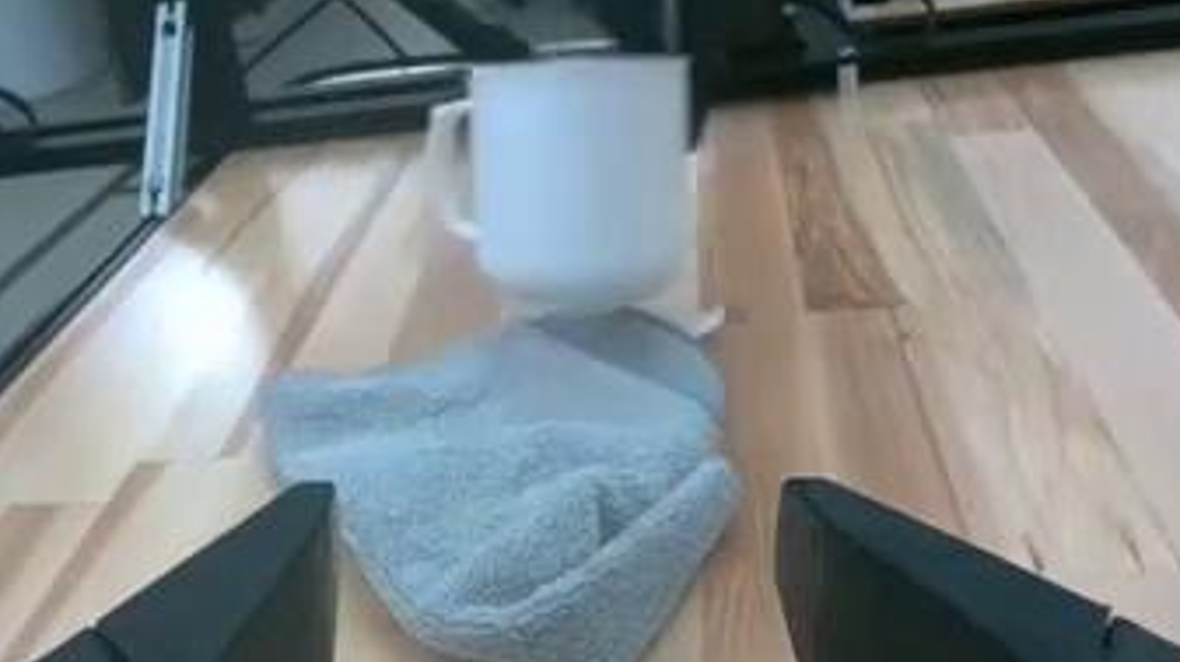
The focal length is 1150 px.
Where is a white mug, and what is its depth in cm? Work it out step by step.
Pixel: (572, 218)
Endpoints: (558, 57), (558, 306)
Size in the image = 306 - 57 = 249 px
Actual size ≈ 8.8 cm
Depth = focal length * actual size / size in the image = 1150 * 8.8 / 249 = 40.6 cm
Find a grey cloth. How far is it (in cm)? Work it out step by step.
Pixel: (519, 457)
Endpoints: (356, 553), (729, 472)
Size in the image = sqrt((729 - 356)^2 + (553 - 472)^2) = 382 px
Actual size ≈ 11.5 cm
Depth = focal length * actual size / size in the image = 1150 * 11.5 / 382 = 34.6 cm
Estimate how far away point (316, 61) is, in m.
0.841
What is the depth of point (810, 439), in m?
0.394
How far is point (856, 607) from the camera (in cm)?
8.9
